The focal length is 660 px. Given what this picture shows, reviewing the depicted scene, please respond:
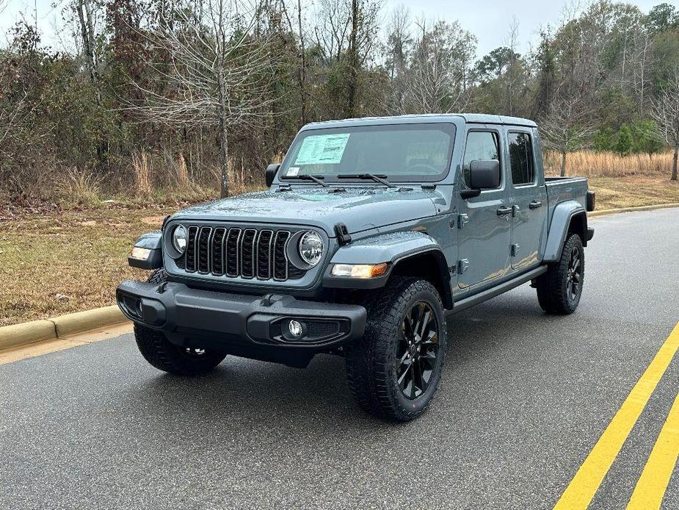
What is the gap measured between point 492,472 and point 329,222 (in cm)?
157

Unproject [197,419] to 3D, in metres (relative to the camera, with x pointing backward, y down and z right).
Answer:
(-4.04, 1.00, -0.87)

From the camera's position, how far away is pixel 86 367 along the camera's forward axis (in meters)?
5.04

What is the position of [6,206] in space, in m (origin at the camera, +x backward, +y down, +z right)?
(-13.63, -0.99, -6.86)

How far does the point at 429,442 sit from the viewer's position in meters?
3.69

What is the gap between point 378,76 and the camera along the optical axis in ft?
88.1

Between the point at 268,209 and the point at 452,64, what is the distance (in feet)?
134

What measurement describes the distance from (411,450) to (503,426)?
0.66m

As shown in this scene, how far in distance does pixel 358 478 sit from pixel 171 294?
4.99 feet

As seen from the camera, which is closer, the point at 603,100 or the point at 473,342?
the point at 473,342

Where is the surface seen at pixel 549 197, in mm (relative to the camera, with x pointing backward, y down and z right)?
(-6316, -550, 2002)

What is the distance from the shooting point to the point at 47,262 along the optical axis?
8.48 m

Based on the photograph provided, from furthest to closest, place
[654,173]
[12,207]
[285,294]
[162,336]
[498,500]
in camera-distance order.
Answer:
[654,173]
[12,207]
[162,336]
[285,294]
[498,500]

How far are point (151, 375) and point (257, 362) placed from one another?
0.79m

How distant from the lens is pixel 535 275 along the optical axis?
19.7 ft

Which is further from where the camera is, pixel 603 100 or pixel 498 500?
pixel 603 100

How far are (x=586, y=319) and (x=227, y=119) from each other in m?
12.0

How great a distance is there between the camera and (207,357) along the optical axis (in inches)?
190

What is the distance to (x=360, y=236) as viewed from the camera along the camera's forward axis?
387 centimetres

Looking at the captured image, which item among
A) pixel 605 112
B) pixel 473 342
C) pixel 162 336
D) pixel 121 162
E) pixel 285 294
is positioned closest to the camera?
pixel 285 294

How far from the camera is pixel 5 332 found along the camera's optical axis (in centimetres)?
553

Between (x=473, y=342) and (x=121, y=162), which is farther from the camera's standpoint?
(x=121, y=162)

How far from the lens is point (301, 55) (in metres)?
23.6
